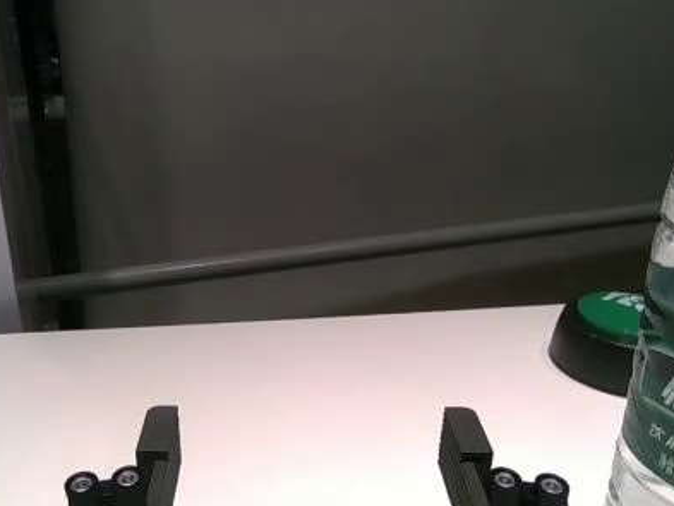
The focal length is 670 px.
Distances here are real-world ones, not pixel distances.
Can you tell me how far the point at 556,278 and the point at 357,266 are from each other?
318 millimetres

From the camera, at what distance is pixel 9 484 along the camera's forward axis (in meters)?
0.289

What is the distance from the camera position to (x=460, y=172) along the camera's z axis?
900mm

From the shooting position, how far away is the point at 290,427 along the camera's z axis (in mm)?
338

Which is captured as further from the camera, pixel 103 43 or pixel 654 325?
pixel 103 43

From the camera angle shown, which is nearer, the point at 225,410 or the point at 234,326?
the point at 225,410

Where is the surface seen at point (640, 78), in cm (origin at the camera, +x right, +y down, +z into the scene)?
(41.0, -23.8, 94.5)

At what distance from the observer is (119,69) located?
0.719 meters

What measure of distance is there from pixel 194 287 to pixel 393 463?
560mm

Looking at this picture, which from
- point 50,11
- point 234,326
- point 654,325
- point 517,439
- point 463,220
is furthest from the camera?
point 463,220

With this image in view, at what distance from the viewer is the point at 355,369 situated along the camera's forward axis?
15.55 inches

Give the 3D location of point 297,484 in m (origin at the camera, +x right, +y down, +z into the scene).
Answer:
(-0.018, 0.102, 0.298)

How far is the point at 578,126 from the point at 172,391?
2.457ft

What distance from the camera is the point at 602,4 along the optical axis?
894 millimetres

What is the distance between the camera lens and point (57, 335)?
1.389 ft

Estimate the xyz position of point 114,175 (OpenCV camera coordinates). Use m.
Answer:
(-0.258, -0.089, 0.756)

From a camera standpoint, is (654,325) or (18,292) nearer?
(654,325)

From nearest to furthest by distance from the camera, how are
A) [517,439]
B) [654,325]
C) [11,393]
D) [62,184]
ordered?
[654,325] < [517,439] < [11,393] < [62,184]

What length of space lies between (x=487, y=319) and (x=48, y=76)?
1.762 ft

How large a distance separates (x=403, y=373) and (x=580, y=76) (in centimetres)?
66.5

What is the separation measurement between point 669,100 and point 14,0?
85.2 cm

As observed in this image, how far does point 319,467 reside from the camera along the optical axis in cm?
31.0

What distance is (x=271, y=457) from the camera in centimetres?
31.5
